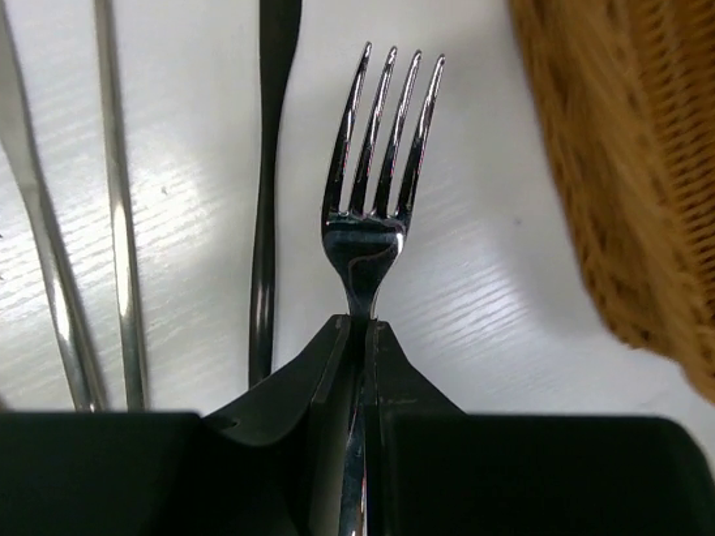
**I'd like the distance from the camera to point (461, 16). (Unit: centimeters)**
Maybe 19.9 cm.

**Measure how much further back point (493, 354) is relative to point (371, 384). (Unit: centimeters)**
Something like 13.1 cm.

**Looking at this photo, what's the depth of point (17, 65) (centimeters)?**
It's 17.0 cm away.

**If I'm looking through this camera, how far away is point (650, 89) (centimeters)?**
About 21.4 cm from the camera.

**How far is it from point (461, 16) over to point (245, 244) (centimeters)?**
About 12.2 cm.

**Compute the depth of point (245, 244) in camera coordinates. (Unit: centimeters)**
About 19.4 cm.

**What's the range from the camera to point (615, 294) (centimeters)?**
It's 21.2 cm away.

**Could you tell me how far apart point (650, 89) and point (615, 294) really are (centimeters)?**
8.9 cm or so.

